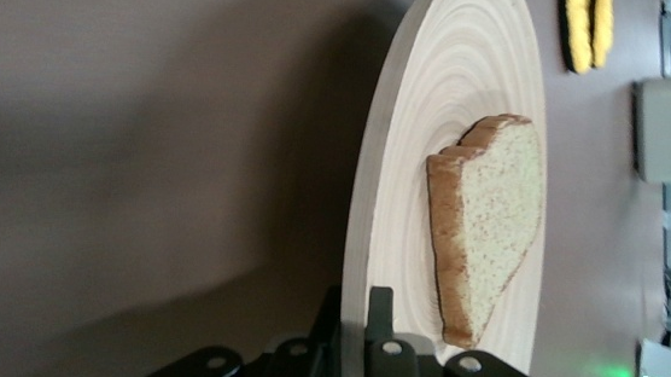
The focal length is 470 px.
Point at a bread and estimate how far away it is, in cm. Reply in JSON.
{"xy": [492, 218], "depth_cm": 25.7}
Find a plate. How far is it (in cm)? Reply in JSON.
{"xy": [467, 41], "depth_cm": 24.1}
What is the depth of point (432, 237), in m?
0.234
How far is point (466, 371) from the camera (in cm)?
10.7
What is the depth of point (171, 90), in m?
0.166
